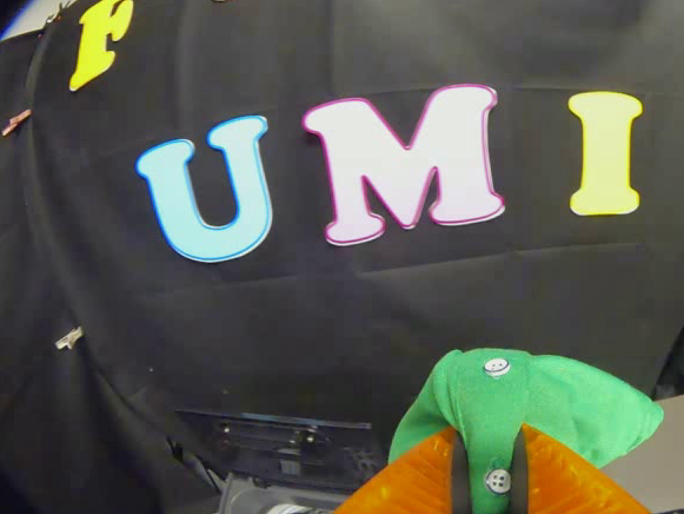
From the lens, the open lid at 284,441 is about 49.8 cm away.
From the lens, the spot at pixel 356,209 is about 76.2 cm away.
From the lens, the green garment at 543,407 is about 12.3 cm away.
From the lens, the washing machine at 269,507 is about 56.9 cm away.
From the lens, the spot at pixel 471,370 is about 15.0 cm away.
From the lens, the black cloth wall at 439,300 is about 81.0 cm away.
